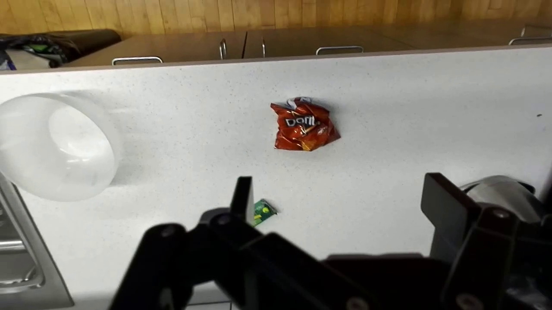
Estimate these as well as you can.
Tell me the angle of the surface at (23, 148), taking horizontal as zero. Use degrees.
69
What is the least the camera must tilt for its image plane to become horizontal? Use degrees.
28
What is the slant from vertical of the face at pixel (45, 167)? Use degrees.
23
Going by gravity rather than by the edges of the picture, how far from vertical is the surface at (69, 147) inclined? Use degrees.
87
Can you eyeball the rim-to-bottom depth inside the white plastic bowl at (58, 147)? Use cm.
8.6
